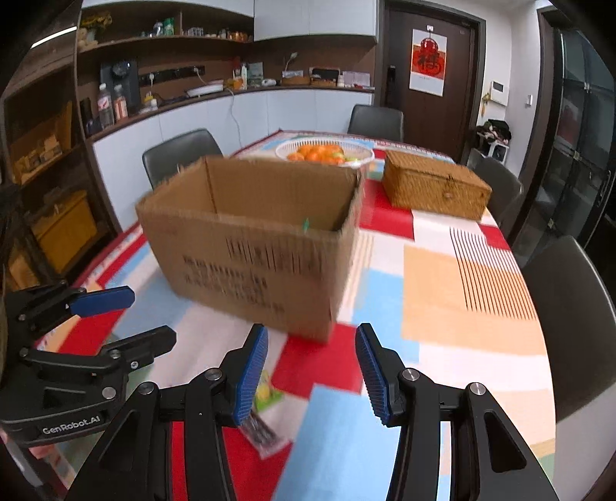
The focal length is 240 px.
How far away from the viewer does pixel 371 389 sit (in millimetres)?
84

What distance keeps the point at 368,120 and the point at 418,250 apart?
1394mm

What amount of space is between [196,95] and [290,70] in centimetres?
107.7

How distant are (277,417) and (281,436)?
21 mm

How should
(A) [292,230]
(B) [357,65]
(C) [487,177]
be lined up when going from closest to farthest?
(A) [292,230], (C) [487,177], (B) [357,65]

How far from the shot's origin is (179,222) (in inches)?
7.31

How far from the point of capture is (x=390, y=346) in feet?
0.83

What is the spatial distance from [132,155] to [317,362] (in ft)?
3.69

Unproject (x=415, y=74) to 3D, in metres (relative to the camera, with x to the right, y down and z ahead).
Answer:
(0.939, -1.734, 1.477)

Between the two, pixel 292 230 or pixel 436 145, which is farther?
pixel 436 145

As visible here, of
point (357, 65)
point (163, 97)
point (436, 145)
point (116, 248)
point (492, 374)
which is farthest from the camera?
point (436, 145)

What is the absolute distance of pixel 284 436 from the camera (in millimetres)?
179

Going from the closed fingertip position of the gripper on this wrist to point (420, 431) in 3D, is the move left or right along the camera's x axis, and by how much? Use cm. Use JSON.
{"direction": "right", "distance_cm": 3.0}

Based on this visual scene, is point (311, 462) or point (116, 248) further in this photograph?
point (116, 248)

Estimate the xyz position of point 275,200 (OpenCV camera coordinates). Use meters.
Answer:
(-0.048, -0.088, 0.310)

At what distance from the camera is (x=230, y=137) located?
137.8 centimetres

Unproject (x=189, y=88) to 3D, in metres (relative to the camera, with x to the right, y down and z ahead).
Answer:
(-0.923, -1.334, 1.234)

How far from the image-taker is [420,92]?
5.189ft

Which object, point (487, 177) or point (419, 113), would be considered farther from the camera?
point (419, 113)

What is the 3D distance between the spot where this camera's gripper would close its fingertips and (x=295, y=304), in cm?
8.4

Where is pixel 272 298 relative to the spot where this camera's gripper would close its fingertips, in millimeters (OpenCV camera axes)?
(-38, -6, 89)

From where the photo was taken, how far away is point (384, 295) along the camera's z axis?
0.31 m

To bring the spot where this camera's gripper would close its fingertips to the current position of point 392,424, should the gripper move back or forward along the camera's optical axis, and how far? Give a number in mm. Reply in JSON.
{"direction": "back", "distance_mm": 65}

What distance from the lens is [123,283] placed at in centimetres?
31.1

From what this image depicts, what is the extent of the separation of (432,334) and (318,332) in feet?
0.48

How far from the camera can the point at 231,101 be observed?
125.8 cm

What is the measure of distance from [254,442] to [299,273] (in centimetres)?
15.8
